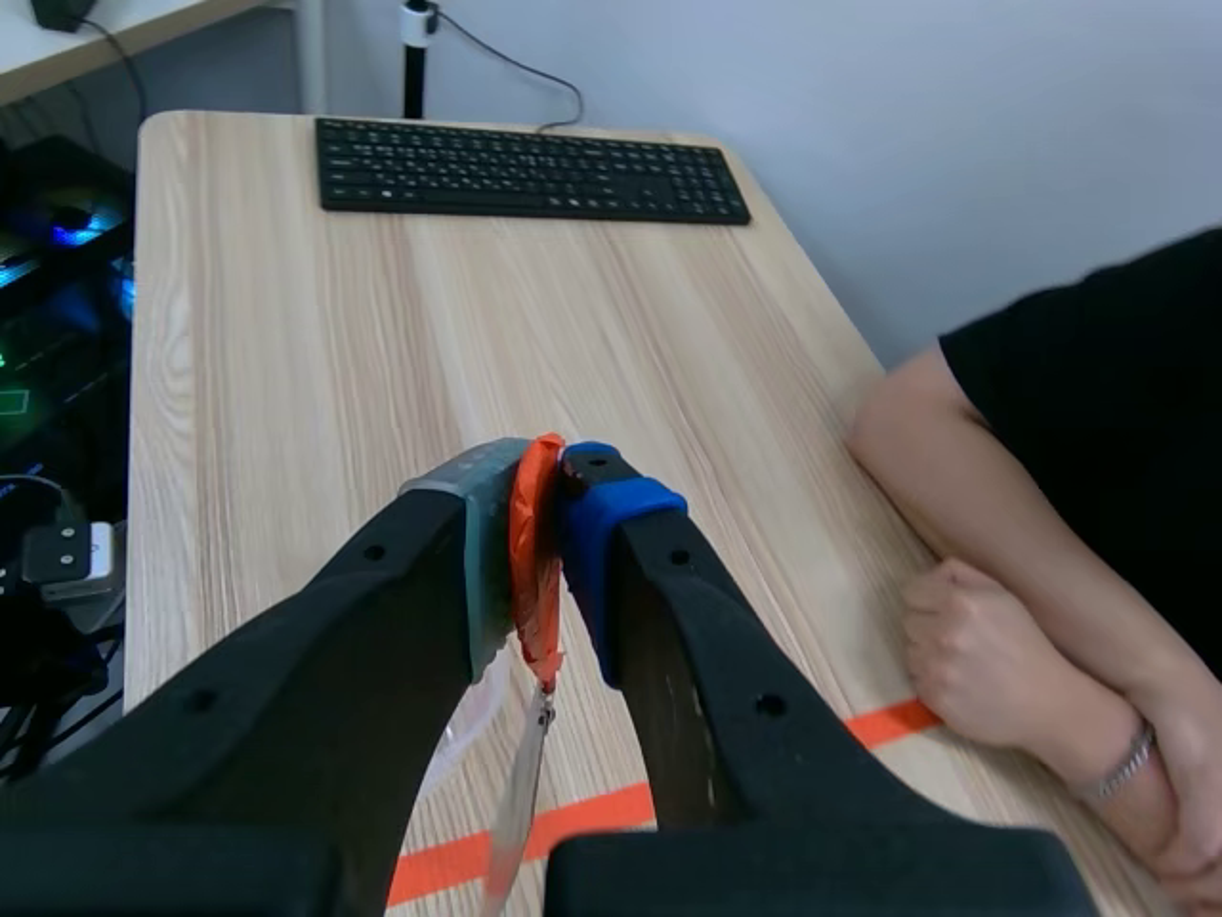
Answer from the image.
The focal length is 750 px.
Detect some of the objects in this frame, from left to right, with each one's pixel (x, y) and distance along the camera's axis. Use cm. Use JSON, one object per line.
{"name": "black keyboard", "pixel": [367, 167], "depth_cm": 65.1}
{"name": "orange tape strip", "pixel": [438, 868], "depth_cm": 36.3}
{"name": "silver bracelet", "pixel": [1142, 746], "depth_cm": 42.1}

